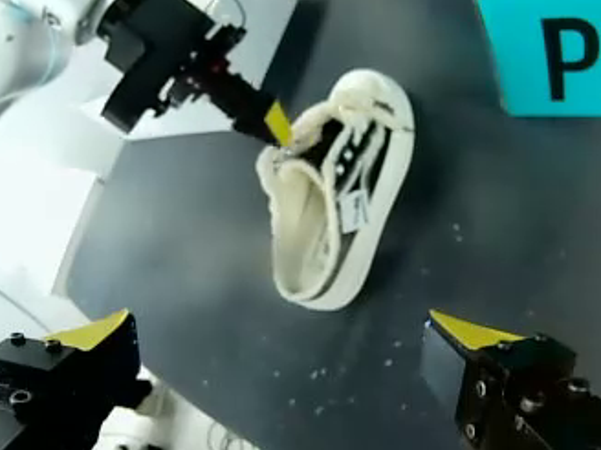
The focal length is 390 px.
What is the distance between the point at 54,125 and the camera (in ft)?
4.464

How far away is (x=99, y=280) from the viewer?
65.1cm

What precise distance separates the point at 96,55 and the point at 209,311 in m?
1.523

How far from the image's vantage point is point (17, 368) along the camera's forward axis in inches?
2.41

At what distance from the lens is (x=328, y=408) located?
1.103 ft

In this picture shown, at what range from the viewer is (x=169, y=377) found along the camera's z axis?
0.463 meters

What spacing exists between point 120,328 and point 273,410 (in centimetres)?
31.6

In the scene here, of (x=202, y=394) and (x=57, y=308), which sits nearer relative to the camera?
(x=202, y=394)

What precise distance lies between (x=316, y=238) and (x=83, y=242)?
1.997ft

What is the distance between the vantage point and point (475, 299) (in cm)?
30.2

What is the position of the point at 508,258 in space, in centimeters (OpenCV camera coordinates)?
(17.7, 3.2, 29.6)

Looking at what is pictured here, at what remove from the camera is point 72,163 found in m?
1.463

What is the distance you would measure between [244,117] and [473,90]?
0.244m

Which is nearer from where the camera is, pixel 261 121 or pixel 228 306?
pixel 261 121

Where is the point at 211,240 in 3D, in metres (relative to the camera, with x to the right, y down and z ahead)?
(-0.119, 0.022, 0.511)

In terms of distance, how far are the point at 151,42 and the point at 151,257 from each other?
1.315 ft

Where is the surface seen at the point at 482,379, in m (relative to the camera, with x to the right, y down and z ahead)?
(0.042, 0.037, 0.078)

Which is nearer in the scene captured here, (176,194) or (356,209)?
(356,209)

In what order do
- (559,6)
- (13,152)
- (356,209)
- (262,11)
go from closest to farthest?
1. (559,6)
2. (356,209)
3. (262,11)
4. (13,152)

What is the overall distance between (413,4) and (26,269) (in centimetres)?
167.9

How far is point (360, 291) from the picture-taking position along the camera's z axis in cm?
36.7

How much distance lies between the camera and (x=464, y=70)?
38.1 centimetres

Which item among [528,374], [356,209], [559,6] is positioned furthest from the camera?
[356,209]
